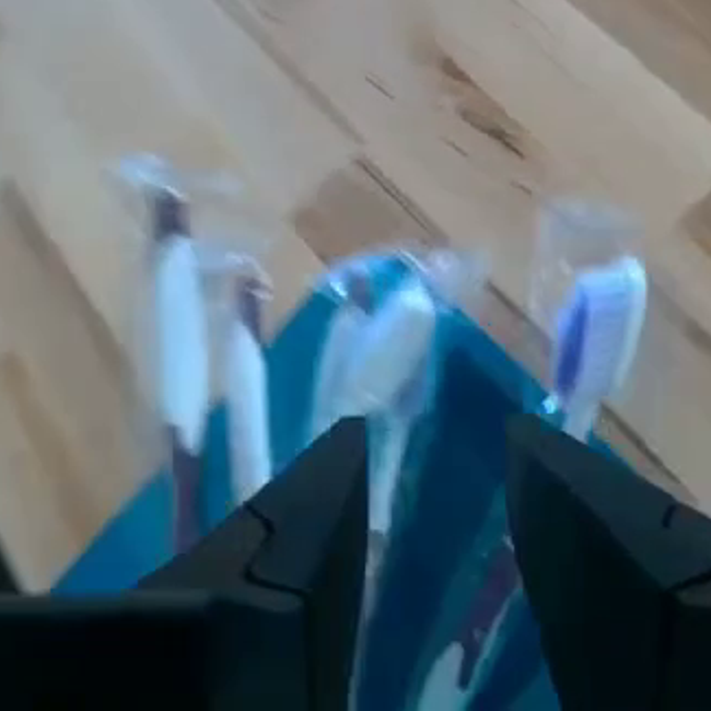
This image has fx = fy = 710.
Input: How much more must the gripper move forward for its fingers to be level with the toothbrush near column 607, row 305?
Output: 0.050 meters
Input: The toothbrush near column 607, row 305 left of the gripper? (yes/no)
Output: no
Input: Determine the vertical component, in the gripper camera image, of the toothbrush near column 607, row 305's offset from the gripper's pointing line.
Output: 0.004 meters up
